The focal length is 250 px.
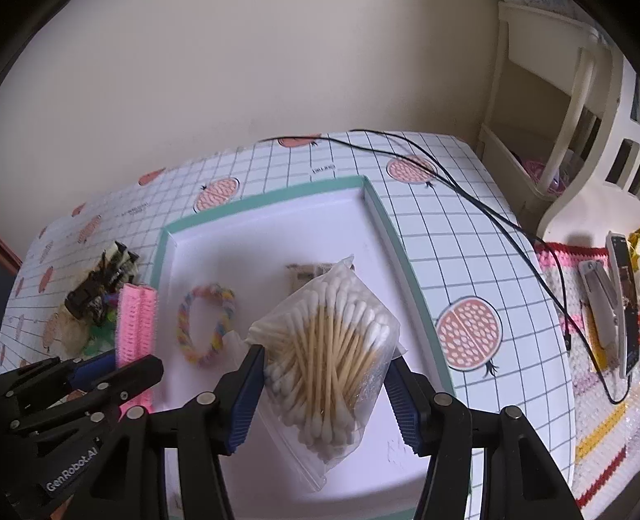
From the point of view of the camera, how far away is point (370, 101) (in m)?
0.381

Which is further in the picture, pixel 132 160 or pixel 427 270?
pixel 132 160

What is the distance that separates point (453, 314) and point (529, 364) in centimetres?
9.1

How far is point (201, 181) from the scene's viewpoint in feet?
1.108

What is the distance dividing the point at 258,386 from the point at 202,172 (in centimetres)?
36.1

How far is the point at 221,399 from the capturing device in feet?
0.237

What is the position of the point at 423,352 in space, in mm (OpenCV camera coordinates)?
(77, 67, 168)

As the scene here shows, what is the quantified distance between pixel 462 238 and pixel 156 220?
0.387 meters

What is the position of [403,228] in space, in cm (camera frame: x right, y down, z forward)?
(8.4, -3.2, 24.3)

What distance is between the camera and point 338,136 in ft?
1.173

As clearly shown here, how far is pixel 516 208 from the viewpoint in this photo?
309 mm

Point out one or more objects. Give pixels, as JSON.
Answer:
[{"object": "thin black cable", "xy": [466, 194]}, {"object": "pastel braided hair band", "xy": [206, 324]}]

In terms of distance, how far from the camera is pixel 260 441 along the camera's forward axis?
0.145 m

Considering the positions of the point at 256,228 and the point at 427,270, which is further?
the point at 256,228

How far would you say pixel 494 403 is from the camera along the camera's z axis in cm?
13.9

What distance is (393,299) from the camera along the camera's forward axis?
0.654 feet

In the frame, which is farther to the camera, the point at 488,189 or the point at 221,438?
the point at 488,189

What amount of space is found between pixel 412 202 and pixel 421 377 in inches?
8.66
